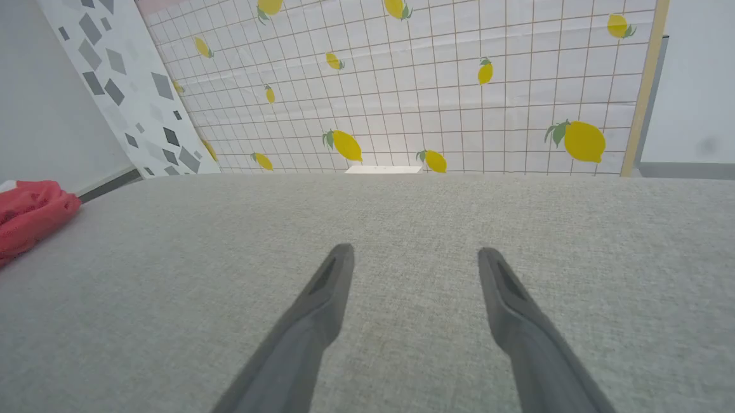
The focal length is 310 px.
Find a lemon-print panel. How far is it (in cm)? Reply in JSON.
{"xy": [442, 94], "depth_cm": 70.3}
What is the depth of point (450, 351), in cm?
12.2
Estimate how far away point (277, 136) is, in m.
0.951
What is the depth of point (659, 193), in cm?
19.9
